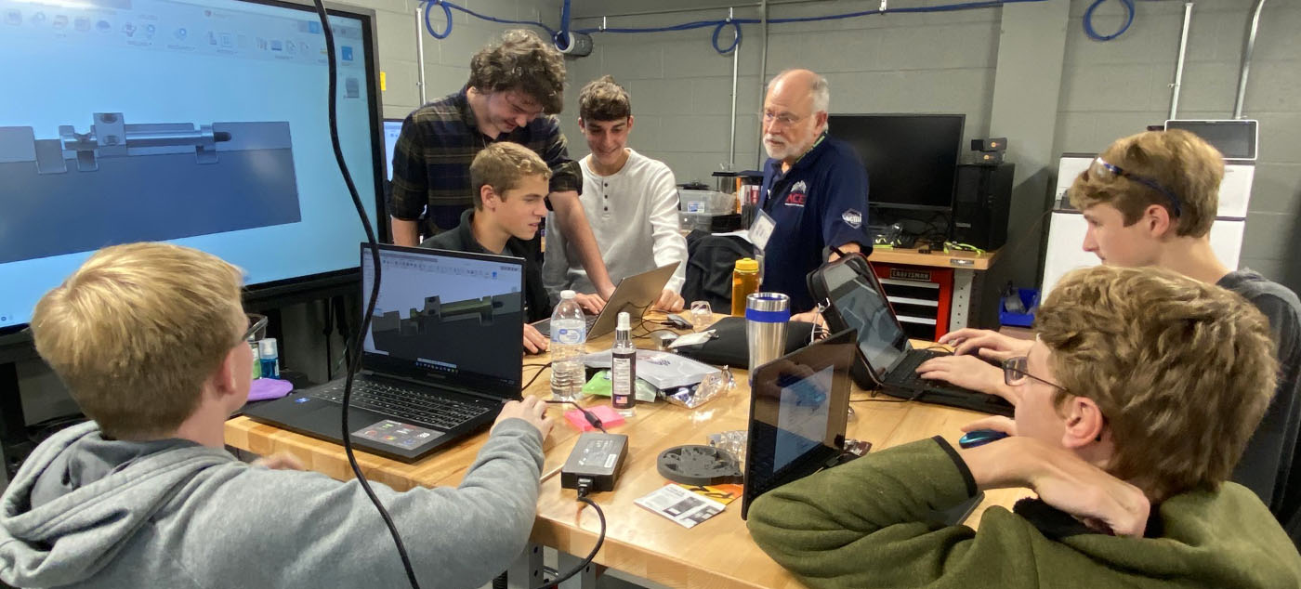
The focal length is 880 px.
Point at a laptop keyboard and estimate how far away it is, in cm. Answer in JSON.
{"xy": [403, 403], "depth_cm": 132.5}
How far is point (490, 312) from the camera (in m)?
1.304
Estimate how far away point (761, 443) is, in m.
1.006
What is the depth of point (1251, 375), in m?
0.864
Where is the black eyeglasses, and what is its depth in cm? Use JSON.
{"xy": [1141, 179], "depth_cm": 133.5}
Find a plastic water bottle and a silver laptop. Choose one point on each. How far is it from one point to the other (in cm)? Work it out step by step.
Plastic water bottle: at (568, 348), depth ≈ 160.2 cm
Silver laptop: at (624, 300), depth ≈ 172.4 cm
Gap across the image ≈ 13.1 cm
Depth gap = 172.4 - 160.2 = 12.2 cm
Straight-line distance = √(gap across the image² + depth gap²) = √(13.1² + 12.2²) = 17.9 cm
